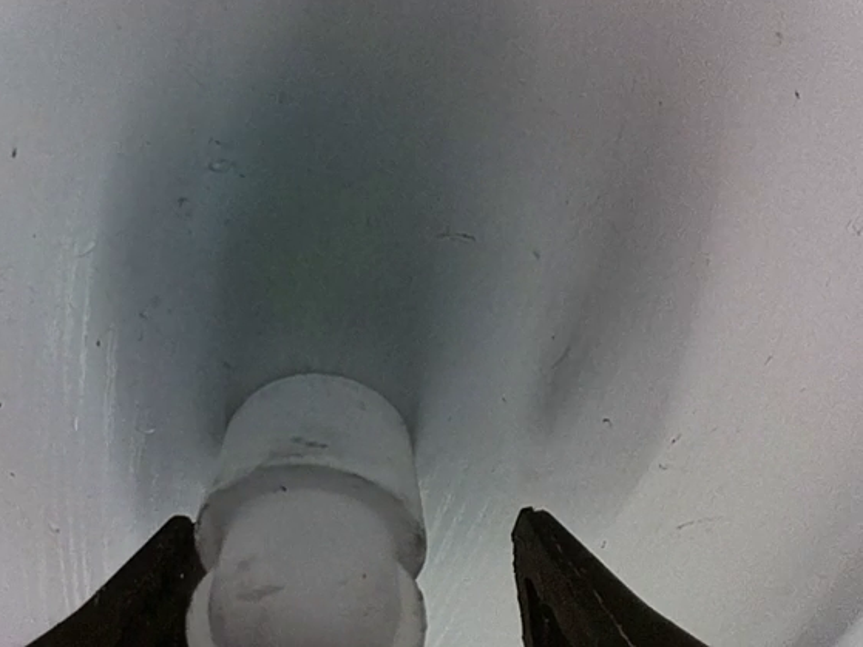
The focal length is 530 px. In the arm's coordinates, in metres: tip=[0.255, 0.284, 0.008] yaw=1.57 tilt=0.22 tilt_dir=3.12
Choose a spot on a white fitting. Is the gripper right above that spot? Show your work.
White fitting: at (312, 545)
Going straight down, the gripper lands at: (368, 503)
Error right in the image: about -0.007 m
Error up in the image: about 0.027 m (as if seen from straight overhead; perspective puts the point's pixel below the landing spot)
Image right, in the arm's axes = (cos(yaw), sin(yaw)) = (cos(1.57), sin(1.57)) = (0.001, 1.000)
Image up, in the arm's axes = (-sin(yaw), cos(yaw)) = (-1.000, 0.001)
Move = error right * image right + error up * image up = -0.007 * (0.001, 1.000) + 0.027 * (-1.000, 0.001) = (-0.027, -0.007) m
Target = tip + move = (0.255, 0.284) + (-0.027, -0.007) = (0.228, 0.277) m
Length of the move = sqrt((-0.027)^2 + (-0.007)^2) = 0.028 m
Lined up (within 0.02 m)? 0.028 >= 0.02, so no
